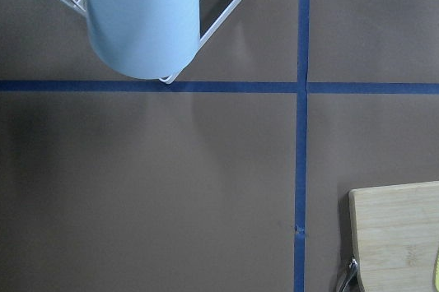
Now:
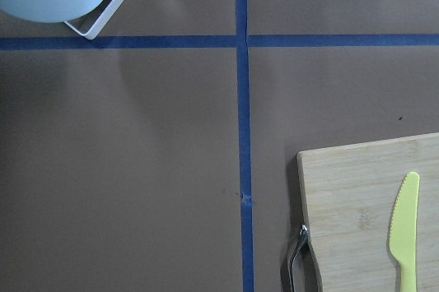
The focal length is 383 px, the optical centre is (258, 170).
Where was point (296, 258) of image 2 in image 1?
[345, 290]
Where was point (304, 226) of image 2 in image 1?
[354, 260]
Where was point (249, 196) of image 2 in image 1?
[302, 228]
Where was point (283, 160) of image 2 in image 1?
[336, 197]
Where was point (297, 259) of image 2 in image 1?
[346, 290]
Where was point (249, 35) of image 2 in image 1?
[308, 82]
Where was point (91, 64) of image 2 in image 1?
[166, 105]
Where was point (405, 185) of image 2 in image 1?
out of view
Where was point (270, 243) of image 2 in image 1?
[321, 273]
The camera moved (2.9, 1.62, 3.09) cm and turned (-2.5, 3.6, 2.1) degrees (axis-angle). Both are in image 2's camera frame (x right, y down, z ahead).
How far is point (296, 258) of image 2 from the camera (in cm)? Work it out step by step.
In image 1: (345, 290)
Lens distortion: small
With the camera's turn undone = (345, 290) rotated by (2.5, -3.6, -2.1) degrees = (323, 268)
Disparity in x = 323 − 296 = 27 px
Pixels from centre = 323 − 258 = 65 px
Depth = (focal length × move right − pixels from centre × move ahead) / disparity = (383 × 2.9 − 65 × 3.09) / 27 = (1110.7 − 200.85) / 27 = 909.85 / 27 = 33.7 cm
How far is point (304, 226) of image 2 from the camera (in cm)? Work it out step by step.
In image 1: (354, 260)
Lens distortion: small
With the camera's turn undone = (354, 260) rotated by (2.5, -3.6, -2.1) degrees = (331, 238)
Disparity in x = 331 − 304 = 27 px
Pixels from centre = 331 − 258 = 73 px
Depth = (focal length × move right − pixels from centre × move ahead) / disparity = (383 × 2.9 − 73 × 3.09) / 27 = (1110.7 − 225.57) / 27 = 885.13 / 27 = 32.8 cm
